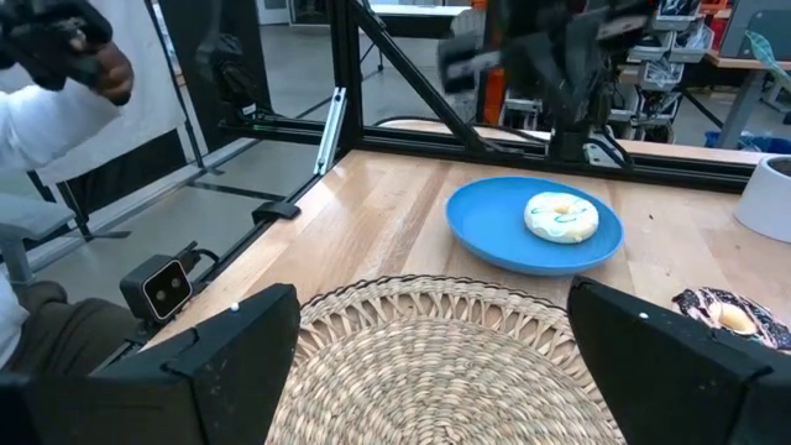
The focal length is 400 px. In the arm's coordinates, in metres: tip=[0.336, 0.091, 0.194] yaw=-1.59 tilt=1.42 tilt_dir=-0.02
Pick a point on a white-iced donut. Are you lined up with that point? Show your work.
White-iced donut: pixel (562, 216)
Going straight down, the gripper lands: below the picture
Offset right in the picture: about 0.167 m
Offset up in the picture: about 0.300 m
Picture right, in the arm's axes = (cos(yaw), sin(yaw)) = (cos(-1.59), sin(-1.59)) = (-0.019, -1.000)
Picture up, in the arm's axes = (-sin(yaw), cos(yaw)) = (1.000, -0.019)
Move = offset right * picture right + offset up * picture up = 0.167 * (-0.019, -1.000) + 0.300 * (1.000, -0.019) = (0.297, -0.173) m
Goal = tip + move = (0.336, 0.091) + (0.297, -0.173) = (0.633, -0.082) m
Length of the move = sqrt(0.297^2 + (-0.173)^2) = 0.344 m
Lined up (within 0.02 m)? 0.344 >= 0.02, so no
